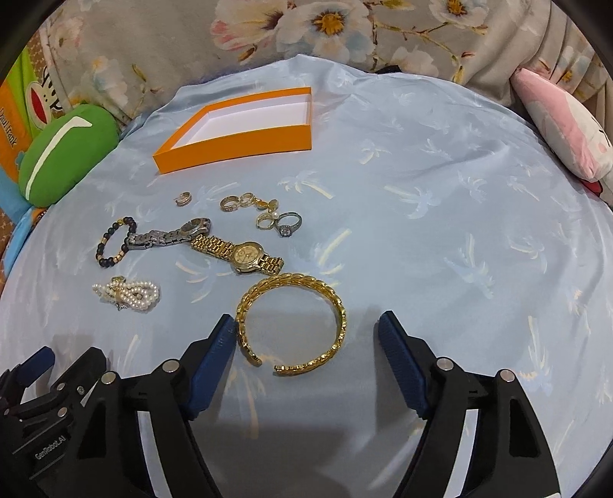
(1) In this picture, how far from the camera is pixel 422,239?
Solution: 6.1 inches
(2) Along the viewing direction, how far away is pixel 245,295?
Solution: 5.3 inches
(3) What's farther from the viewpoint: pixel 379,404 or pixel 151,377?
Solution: pixel 379,404
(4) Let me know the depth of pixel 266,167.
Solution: 9.2 inches
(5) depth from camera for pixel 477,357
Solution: 3.9 inches
